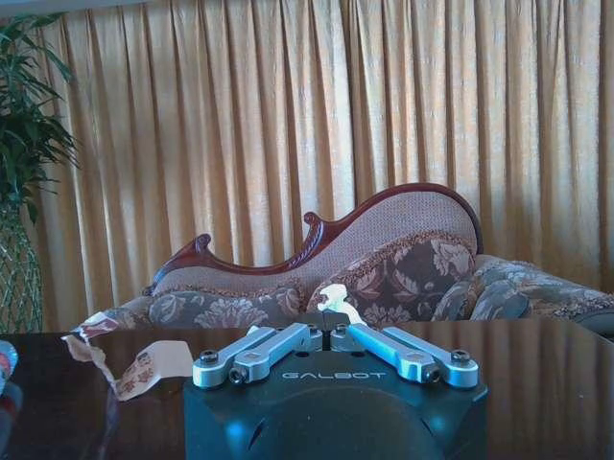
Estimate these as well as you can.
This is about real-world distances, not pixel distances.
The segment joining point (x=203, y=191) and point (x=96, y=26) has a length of 1.27 m.
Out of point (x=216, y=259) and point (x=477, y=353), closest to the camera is point (x=477, y=353).
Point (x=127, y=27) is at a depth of 2.39 m.
